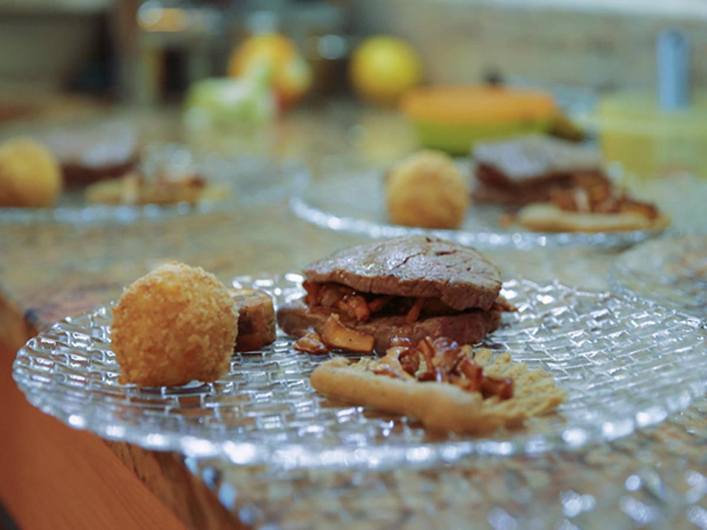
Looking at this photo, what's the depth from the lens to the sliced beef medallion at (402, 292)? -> Approximately 601 millimetres
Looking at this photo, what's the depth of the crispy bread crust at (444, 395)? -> Approximately 518 millimetres
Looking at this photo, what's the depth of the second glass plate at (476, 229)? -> Approximately 849 millimetres
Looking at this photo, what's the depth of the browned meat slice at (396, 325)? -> Approximately 603 millimetres
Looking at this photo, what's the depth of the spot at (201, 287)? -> Approximately 576 millimetres
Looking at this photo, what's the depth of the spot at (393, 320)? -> Approximately 607 millimetres
